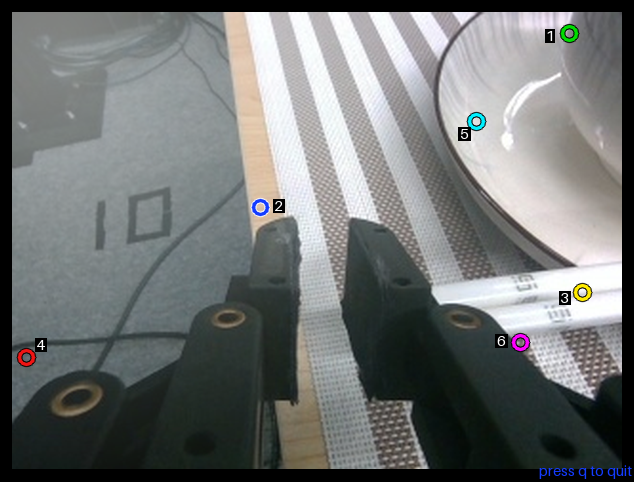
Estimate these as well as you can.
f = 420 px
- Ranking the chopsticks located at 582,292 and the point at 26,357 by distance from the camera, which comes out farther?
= point at 26,357
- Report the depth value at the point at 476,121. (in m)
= 0.18
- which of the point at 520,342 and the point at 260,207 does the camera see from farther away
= point at 260,207
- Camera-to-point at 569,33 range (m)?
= 0.14
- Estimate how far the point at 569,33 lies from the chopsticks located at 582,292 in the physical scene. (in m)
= 0.08
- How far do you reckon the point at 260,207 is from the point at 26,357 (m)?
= 0.88
